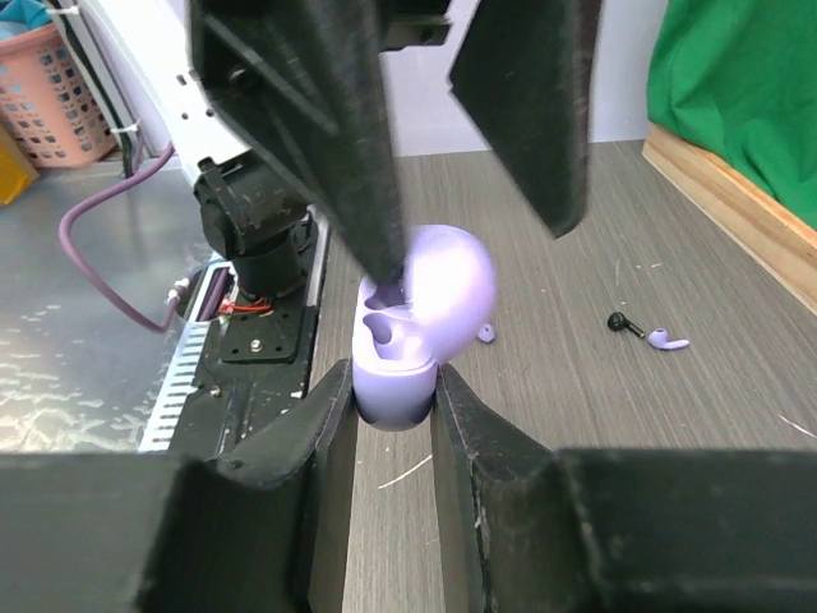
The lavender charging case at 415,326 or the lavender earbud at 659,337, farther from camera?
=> The lavender earbud
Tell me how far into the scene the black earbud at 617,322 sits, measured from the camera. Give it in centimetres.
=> 43.7 centimetres
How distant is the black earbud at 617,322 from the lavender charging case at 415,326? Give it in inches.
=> 14.5 inches
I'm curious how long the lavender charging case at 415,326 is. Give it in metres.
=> 0.049 metres
